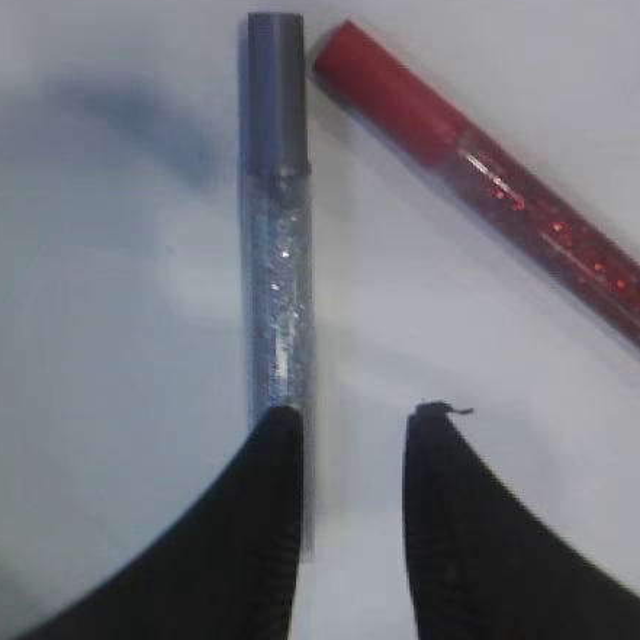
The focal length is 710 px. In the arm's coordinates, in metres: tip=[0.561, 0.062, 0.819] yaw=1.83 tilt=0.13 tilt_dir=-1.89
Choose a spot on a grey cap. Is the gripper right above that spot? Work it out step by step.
Grey cap: at (277, 103)
Where the gripper would land: (374, 335)
Offset right in the picture ≈ -0.021 m
Offset up in the picture ≈ 0.054 m
Picture right, in the arm's axes = (cos(yaw), sin(yaw)) = (cos(1.83), sin(1.83)) = (-0.256, 0.967)
Picture up, in the arm's axes = (-sin(yaw), cos(yaw)) = (-0.967, -0.256)
Move = offset right * picture right + offset up * picture up = -0.021 * (-0.256, 0.967) + 0.054 * (-0.967, -0.256) = (-0.047, -0.034) m
New position = tip + move = (0.561, 0.062) + (-0.047, -0.034) = (0.514, 0.028) m
Distance to move = sqrt((-0.047)^2 + (-0.034)^2) = 0.058 m
Lined up (within 0.02 m)? 0.058 >= 0.02, so no
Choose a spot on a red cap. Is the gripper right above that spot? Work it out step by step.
Red cap: at (389, 95)
Where the gripper would land: (374, 335)
Offset right in the picture ≈ 0.002 m
Offset up in the picture ≈ 0.056 m
Picture right, in the arm's axes = (cos(yaw), sin(yaw)) = (cos(1.83), sin(1.83)) = (-0.256, 0.967)
Picture up, in the arm's axes = (-sin(yaw), cos(yaw)) = (-0.967, -0.256)
Move = offset right * picture right + offset up * picture up = 0.002 * (-0.256, 0.967) + 0.056 * (-0.967, -0.256) = (-0.055, -0.012) m
New position = tip + move = (0.561, 0.062) + (-0.055, -0.012) = (0.506, 0.050) m
Distance to move = sqrt((-0.055)^2 + (-0.012)^2) = 0.056 m
Lined up (within 0.02 m)? 0.056 >= 0.02, so no
